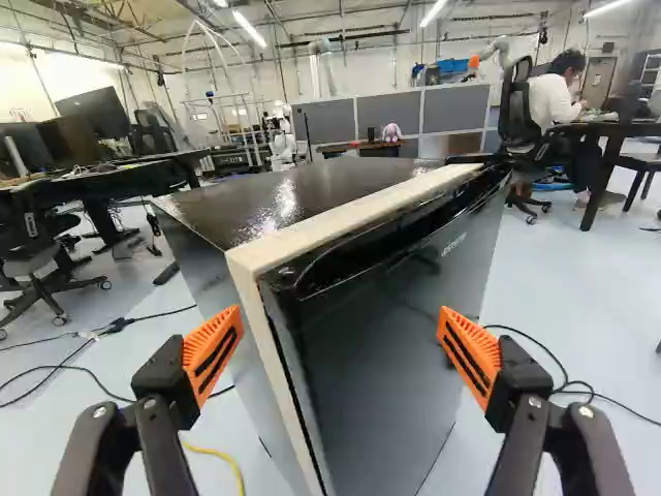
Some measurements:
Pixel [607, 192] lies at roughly 7.3 feet from the camera.
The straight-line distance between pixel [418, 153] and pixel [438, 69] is 3.2 feet.
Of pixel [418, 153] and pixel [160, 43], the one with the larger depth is pixel [160, 43].
